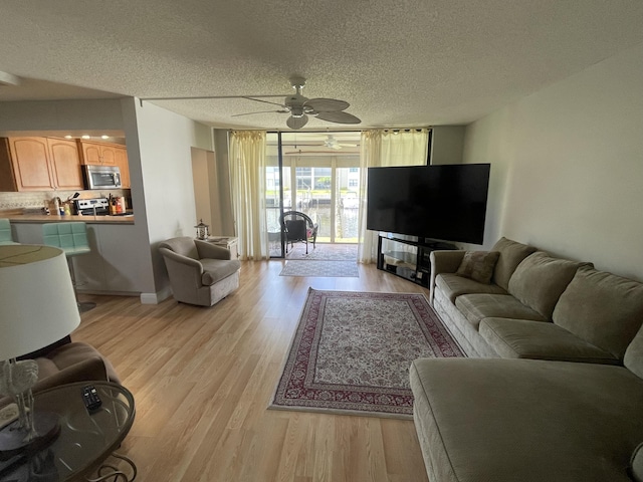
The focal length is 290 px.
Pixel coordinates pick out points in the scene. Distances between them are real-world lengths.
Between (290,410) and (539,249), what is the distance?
282 centimetres

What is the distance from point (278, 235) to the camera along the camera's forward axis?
5902 mm

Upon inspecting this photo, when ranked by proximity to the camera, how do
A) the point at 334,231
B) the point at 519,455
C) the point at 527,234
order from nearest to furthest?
the point at 519,455 → the point at 527,234 → the point at 334,231

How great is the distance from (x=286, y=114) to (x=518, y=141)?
294 centimetres

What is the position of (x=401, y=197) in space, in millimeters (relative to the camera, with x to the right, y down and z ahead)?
(1223, -669, 4496)

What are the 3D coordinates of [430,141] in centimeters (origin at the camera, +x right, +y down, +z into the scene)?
(188, -173, 507)

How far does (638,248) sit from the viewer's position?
1.99 metres

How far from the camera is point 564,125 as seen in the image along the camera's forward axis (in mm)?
2703

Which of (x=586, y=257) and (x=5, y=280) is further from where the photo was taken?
(x=586, y=257)

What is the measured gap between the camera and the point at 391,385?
7.21 feet

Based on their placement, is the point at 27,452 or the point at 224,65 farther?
the point at 224,65

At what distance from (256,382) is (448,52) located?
2.83m

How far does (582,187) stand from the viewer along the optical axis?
2477mm

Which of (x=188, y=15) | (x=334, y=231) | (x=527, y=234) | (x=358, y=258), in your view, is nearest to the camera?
(x=188, y=15)

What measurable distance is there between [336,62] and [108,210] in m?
5.47

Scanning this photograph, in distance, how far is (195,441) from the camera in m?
1.73

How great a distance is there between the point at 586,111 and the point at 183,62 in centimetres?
331

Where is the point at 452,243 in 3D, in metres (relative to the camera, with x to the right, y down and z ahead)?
(2.15, 0.04, 4.82)

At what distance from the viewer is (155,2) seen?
151 centimetres

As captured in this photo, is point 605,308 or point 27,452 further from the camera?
point 605,308

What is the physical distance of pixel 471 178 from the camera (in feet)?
12.2

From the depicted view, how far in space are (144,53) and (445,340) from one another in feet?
11.3

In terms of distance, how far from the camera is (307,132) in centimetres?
506
